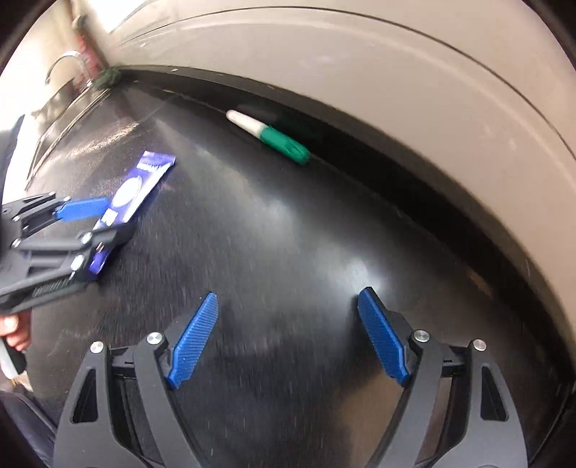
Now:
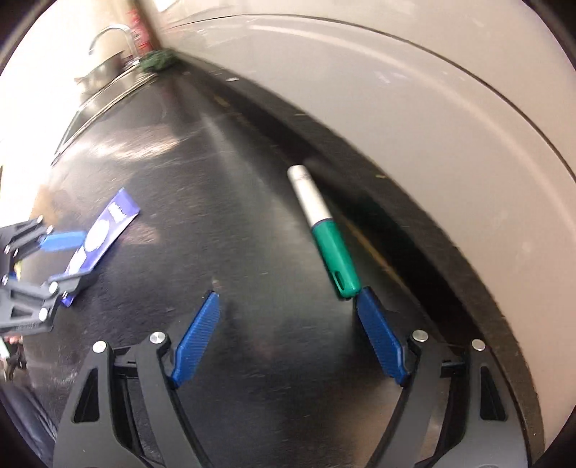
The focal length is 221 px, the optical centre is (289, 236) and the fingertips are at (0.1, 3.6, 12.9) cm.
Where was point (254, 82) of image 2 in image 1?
[192, 67]
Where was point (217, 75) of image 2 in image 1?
[161, 71]
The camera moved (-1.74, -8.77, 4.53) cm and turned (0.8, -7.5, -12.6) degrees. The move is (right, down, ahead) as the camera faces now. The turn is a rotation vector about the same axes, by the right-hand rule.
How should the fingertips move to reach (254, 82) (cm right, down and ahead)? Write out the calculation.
Same point in image 1: (192, 67)
Lens distortion: too large to triangulate
Depth ≈ 17.3 cm
Right of the camera ≈ -3.3 cm
Down from the camera ≈ -14.8 cm
Offset = (right, down, depth) − fingertips = (-3.3, -14.8, 17.3) − (0.1, 3.6, 12.9) = (-3.4, -18.4, 4.4) cm
Would closing now pinch that exact spot? no
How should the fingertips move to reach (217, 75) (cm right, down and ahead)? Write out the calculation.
Same point in image 1: (161, 71)
Lens distortion: too large to triangulate
Depth ≈ 20.6 cm
Right of the camera ≈ -8.8 cm
Down from the camera ≈ -19.6 cm
Offset = (right, down, depth) − fingertips = (-8.8, -19.6, 20.6) − (0.1, 3.6, 12.9) = (-8.9, -23.2, 7.7) cm
Would closing now pinch that exact spot? no
